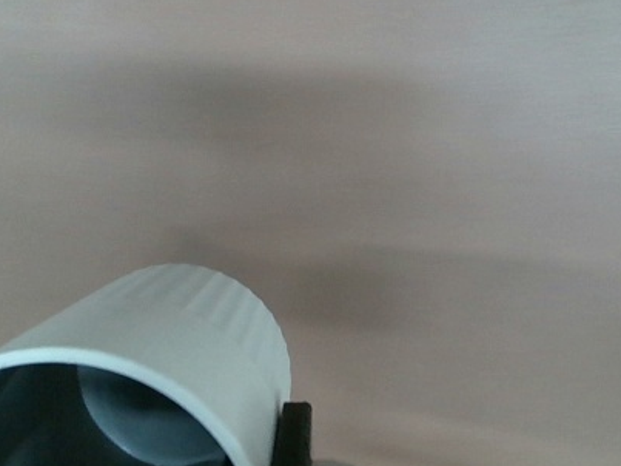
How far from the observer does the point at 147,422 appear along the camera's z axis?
0.211 m

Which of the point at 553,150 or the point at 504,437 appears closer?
the point at 553,150

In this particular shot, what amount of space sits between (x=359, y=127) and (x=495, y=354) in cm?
12.2

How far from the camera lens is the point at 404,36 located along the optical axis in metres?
0.249

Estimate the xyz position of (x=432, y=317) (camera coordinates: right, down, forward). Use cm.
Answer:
(5.7, 3.9, 27.8)

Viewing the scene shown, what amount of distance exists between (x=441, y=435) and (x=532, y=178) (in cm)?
13.2

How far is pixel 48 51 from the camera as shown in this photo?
28.0cm

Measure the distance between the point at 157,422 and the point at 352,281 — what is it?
4.31 inches

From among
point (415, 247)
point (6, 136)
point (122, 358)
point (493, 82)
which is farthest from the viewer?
point (6, 136)

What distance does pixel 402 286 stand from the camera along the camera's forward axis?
0.908 ft

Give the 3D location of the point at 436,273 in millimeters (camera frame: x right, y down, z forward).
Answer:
(58, 19, 272)

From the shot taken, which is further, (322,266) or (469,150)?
(322,266)

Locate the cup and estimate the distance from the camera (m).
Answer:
[111, 417], 0.208 m

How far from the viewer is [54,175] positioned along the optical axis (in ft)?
0.971

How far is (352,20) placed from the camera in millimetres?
251

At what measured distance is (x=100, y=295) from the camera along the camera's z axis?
0.162 meters

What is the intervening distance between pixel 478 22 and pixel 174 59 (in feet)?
0.439

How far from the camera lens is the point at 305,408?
0.159 metres
